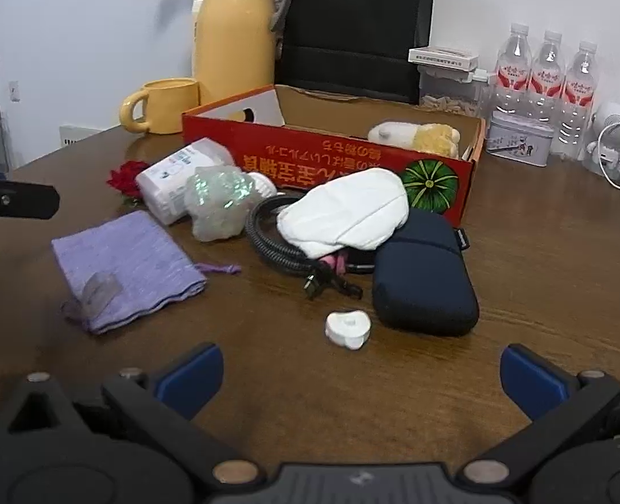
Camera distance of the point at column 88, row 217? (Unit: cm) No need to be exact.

39 cm

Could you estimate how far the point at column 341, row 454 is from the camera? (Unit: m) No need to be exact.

0.19 m

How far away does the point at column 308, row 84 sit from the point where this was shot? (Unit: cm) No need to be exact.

73 cm

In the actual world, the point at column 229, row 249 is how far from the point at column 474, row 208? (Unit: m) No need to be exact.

0.27 m

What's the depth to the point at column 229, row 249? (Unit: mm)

344 mm

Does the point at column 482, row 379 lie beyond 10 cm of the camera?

Yes

